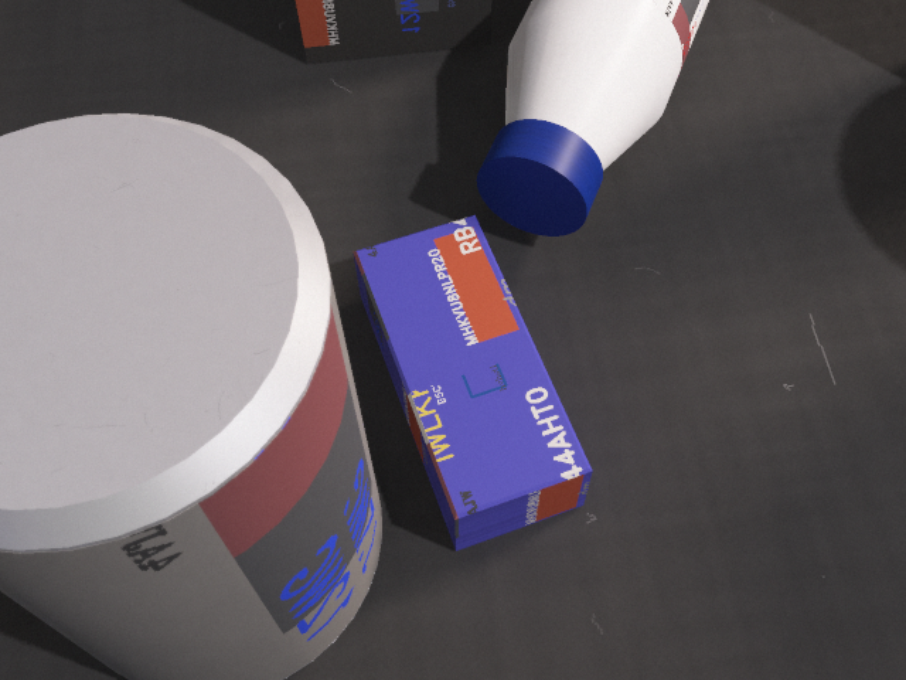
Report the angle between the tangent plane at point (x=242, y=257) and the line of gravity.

90°.

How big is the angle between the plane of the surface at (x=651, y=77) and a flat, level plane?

60°.

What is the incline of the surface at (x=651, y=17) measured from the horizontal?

35°.

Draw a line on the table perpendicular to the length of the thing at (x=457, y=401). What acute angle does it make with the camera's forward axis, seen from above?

70°.

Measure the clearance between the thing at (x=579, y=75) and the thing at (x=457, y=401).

10 mm.

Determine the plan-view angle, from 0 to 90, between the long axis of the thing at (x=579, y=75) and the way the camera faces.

24°.

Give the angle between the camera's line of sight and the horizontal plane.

61°.

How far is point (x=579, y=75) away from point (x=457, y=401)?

90 mm.

